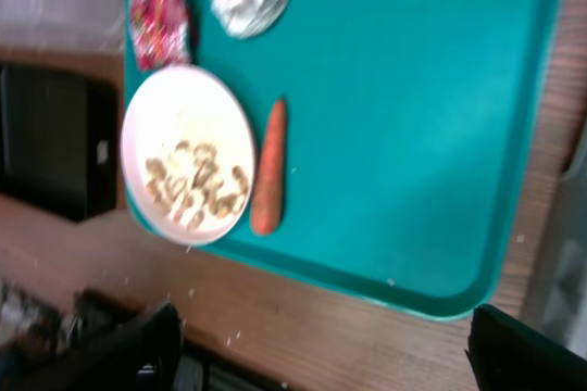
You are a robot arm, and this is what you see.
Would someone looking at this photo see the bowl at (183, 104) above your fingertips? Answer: Yes.
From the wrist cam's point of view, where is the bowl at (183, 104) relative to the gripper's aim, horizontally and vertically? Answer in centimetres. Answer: Move the gripper 15.2 cm left and 0.2 cm up.
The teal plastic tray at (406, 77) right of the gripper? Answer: yes
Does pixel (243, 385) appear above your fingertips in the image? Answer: No.
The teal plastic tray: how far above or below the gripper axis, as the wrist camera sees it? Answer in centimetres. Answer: That's 3.8 cm up, gripper frame.
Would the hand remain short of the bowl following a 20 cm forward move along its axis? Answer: yes
